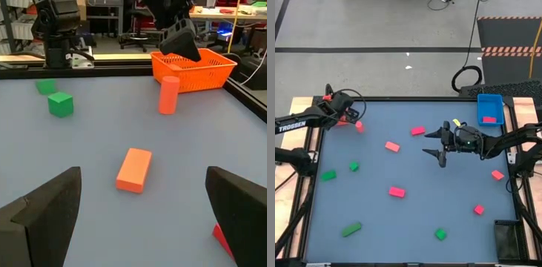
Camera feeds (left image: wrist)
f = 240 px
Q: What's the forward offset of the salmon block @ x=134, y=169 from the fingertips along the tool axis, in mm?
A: 150 mm
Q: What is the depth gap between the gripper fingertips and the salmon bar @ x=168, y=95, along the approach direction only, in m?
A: 0.302 m
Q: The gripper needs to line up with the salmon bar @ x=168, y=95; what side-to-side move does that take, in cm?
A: right: 6.9 cm
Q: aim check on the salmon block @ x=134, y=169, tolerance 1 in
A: no
